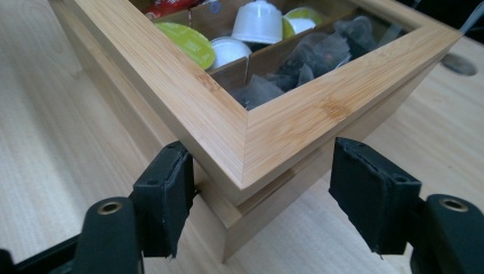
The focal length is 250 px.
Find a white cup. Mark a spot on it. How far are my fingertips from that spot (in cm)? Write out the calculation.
Where the fingertips would meet: pixel (261, 151), depth ≈ 11.2 cm
White cup: pixel (257, 25), depth ≈ 20.4 cm
Ahead = object depth - fingertip depth = 20.4 - 11.2 = 9.2 cm
Right of the fingertips ≈ 0.4 cm
Down from the fingertips ≈ -9.8 cm
Distance = sqrt(ahead^2 + right^2 + down^2) = sqrt(9.2^2 + 0.4^2 + (-9.8)^2) = 13.4 cm
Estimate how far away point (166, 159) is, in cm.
7.9
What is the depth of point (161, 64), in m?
0.101
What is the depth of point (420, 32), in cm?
18.4
